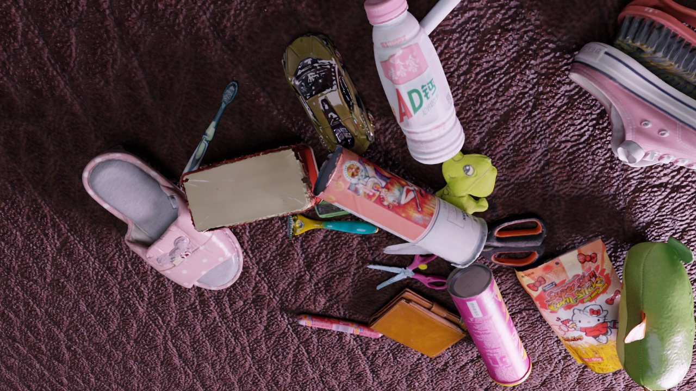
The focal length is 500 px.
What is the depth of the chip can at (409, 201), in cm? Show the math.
Edges: (317, 175), (477, 258)
True size across the view: about 22.2 cm
Size in pixels = sqrt((477 - 317)^2 + (258 - 175)^2) = 180 px
Depth = focal length * true size / size in pixels = 500 * 22.2 / 180 = 61.7 cm
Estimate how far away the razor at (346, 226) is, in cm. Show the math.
Edges: (287, 233), (378, 228)
True size across the view: about 12.9 cm
Size in pixels = sqrt((378 - 287)^2 + (233 - 228)^2) = 91 px
Depth = focal length * true size / size in pixels = 500 * 12.9 / 91 = 70.9 cm
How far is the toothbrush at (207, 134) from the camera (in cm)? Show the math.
Edges: (235, 81), (189, 171)
True size across the view: about 13.3 cm
Size in pixels = sqrt((235 - 189)^2 + (171 - 81)^2) = 101 px
Depth = focal length * true size / size in pixels = 500 * 13.3 / 101 = 65.8 cm
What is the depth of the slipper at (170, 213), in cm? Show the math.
Edges: (88, 163), (234, 283)
True size across the view: about 26.5 cm
Size in pixels = sqrt((234 - 88)^2 + (283 - 163)^2) = 189 px
Depth = focal length * true size / size in pixels = 500 * 26.5 / 189 = 70.1 cm
